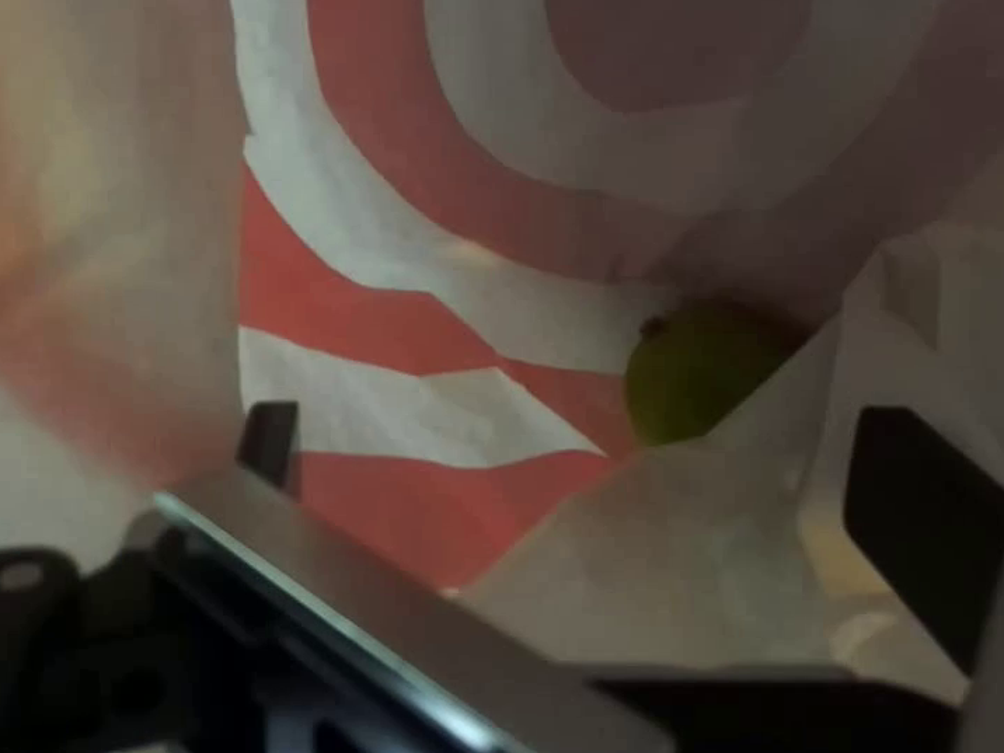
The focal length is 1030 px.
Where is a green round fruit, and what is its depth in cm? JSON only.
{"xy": [697, 369], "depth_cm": 21.5}
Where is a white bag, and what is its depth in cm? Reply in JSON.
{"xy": [463, 422], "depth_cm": 25.7}
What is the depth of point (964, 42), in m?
0.18
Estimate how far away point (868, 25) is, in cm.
17.9
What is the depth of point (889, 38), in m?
0.18
